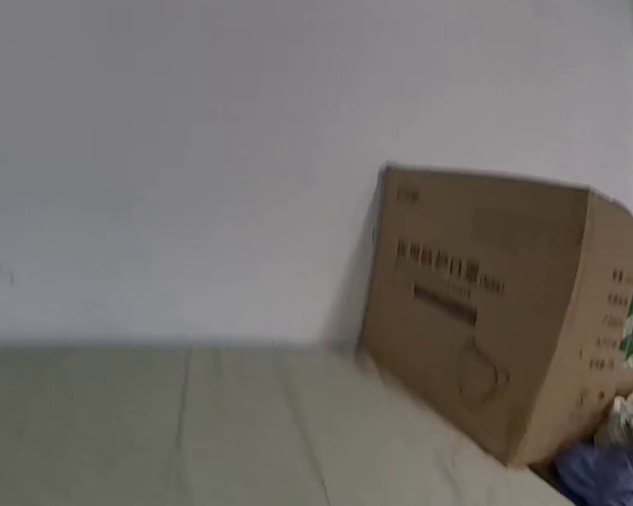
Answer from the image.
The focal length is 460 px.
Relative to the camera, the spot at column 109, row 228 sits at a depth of 38.3 in.
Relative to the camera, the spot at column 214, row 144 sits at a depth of 41.6 in.
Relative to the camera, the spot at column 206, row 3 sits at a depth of 39.5 in.
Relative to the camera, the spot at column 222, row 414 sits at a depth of 28.7 in.
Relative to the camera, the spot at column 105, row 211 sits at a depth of 37.9 in.
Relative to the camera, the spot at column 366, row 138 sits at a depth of 48.4 in.
